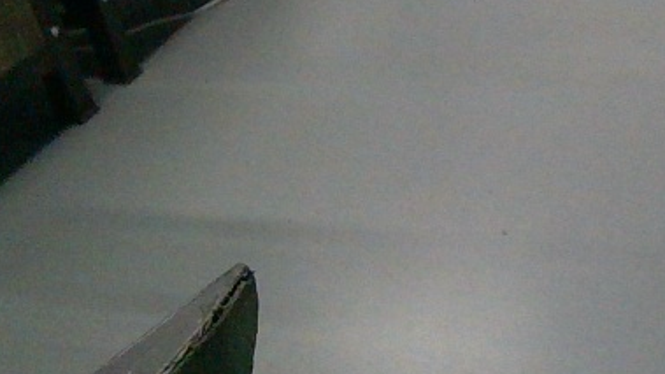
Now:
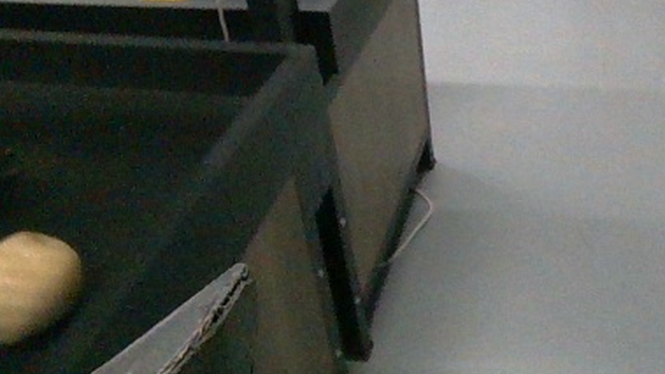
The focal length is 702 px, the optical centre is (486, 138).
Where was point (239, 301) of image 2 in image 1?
on the gripper
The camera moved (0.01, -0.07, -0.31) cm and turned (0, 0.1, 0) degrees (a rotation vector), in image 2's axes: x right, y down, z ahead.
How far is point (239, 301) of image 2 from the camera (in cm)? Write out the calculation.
Match in image 1: it moves with the camera, so can't triangulate
Estimated depth ≈ 9.2 cm
